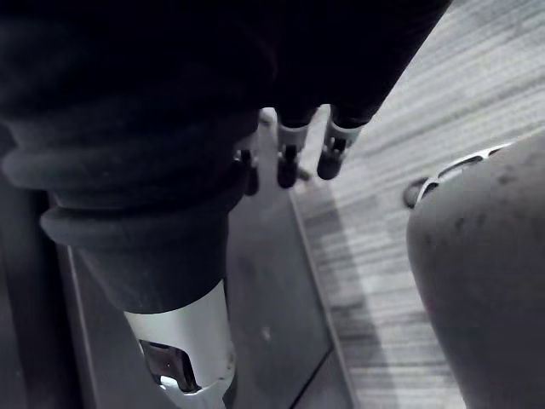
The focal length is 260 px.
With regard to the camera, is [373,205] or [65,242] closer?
[65,242]

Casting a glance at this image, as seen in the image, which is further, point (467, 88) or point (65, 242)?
point (467, 88)

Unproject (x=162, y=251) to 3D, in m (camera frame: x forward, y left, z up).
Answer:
(0.060, 0.024, -0.009)

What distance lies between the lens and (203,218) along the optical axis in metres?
0.061

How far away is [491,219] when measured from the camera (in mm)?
108

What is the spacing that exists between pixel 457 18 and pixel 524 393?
2.127 feet

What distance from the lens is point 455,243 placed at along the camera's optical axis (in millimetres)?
122

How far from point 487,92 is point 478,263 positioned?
537 millimetres

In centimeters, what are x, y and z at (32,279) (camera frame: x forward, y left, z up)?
(13.1, 12.0, -3.3)

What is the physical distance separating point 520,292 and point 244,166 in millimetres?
122

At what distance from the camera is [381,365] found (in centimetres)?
58.5

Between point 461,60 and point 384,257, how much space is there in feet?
1.362

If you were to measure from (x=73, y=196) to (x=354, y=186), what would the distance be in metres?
0.611

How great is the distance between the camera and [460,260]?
121mm

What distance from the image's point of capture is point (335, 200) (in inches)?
25.03

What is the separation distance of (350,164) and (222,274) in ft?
1.940

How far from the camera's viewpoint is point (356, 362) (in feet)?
2.018

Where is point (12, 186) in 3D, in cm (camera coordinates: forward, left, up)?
(13.4, 13.4, 1.5)

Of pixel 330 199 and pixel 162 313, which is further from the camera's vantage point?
pixel 330 199

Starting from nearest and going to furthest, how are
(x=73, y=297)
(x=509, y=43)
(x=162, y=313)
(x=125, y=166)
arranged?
(x=125, y=166)
(x=162, y=313)
(x=73, y=297)
(x=509, y=43)

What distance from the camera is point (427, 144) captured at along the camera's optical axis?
1.727 ft

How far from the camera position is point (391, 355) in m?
0.572

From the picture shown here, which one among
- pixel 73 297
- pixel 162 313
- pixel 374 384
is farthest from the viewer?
pixel 374 384
